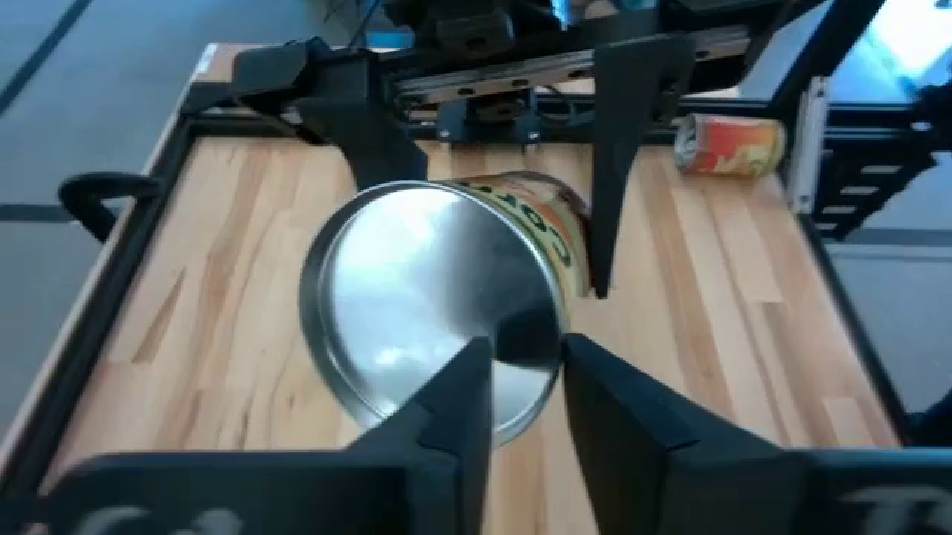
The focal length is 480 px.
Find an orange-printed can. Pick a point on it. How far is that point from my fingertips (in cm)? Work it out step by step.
Where the fingertips would meet: pixel (525, 357), depth ≈ 11.0 cm
Orange-printed can: pixel (725, 146), depth ≈ 55.3 cm
Ahead = object depth - fingertip depth = 55.3 - 11.0 = 44.3 cm
Right of the fingertips ≈ 27.2 cm
Down from the fingertips ≈ -16.5 cm
Distance = √(ahead² + right² + down²) = √(44.3² + 27.2² + (-16.5)²) = 54.5 cm
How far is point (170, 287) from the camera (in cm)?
47.9
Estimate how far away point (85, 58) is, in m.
2.018
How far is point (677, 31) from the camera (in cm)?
14.7
